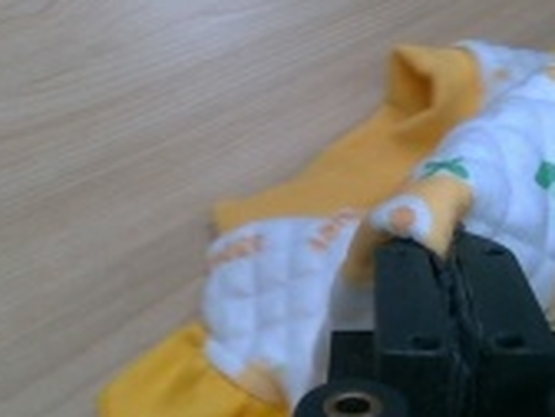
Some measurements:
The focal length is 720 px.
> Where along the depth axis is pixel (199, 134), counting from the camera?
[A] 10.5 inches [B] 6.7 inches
A
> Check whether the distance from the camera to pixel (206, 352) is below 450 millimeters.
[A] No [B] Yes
B
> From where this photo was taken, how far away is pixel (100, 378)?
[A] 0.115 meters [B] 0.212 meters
B
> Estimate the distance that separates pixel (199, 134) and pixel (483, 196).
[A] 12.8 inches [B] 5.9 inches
B
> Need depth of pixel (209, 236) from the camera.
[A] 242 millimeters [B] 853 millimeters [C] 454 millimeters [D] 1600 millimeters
A
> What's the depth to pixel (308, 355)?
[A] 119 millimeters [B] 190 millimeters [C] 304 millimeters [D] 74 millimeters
B
